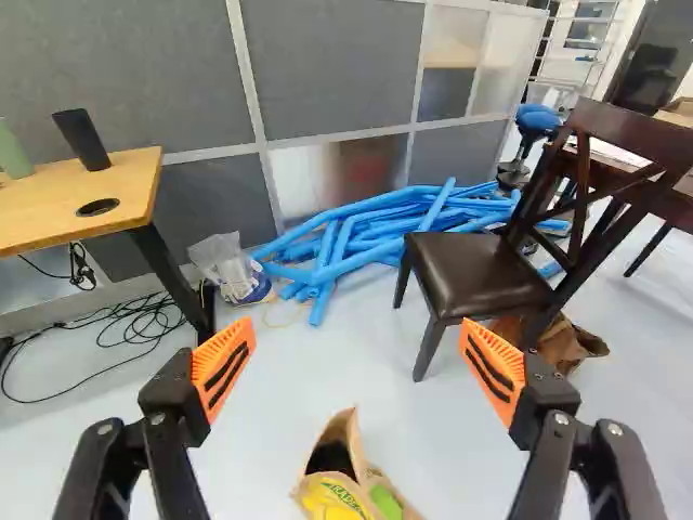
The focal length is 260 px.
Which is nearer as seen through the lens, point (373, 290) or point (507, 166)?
point (373, 290)

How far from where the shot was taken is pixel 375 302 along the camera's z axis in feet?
4.37

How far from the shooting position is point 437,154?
1.66m

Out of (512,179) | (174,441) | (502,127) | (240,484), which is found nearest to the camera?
(174,441)

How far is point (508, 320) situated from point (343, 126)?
1.19m

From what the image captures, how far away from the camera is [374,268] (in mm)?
1539

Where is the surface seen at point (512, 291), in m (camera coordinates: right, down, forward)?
(0.486, 0.067, 0.804)

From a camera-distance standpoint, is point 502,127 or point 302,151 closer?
point 302,151

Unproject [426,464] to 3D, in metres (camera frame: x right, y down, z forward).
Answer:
(0.223, 0.622, 0.824)

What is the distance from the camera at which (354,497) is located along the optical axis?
1.782 ft

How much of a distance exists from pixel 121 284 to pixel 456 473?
1.64 metres

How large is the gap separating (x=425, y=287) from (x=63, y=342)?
1595mm

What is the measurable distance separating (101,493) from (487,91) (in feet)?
6.74

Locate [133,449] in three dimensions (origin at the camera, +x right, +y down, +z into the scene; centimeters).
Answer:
(-9.0, 7.2, 10.2)

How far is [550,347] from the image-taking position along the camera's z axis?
0.98 meters

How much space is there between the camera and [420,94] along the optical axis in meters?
1.38

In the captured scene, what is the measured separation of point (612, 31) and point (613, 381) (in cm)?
664.9

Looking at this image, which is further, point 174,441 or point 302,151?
point 302,151

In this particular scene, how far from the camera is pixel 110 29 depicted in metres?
0.78

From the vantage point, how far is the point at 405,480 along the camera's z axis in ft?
2.60

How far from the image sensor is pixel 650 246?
1459mm

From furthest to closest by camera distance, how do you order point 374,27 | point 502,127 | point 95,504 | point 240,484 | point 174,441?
point 502,127 → point 374,27 → point 240,484 → point 174,441 → point 95,504

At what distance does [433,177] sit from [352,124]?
711 millimetres
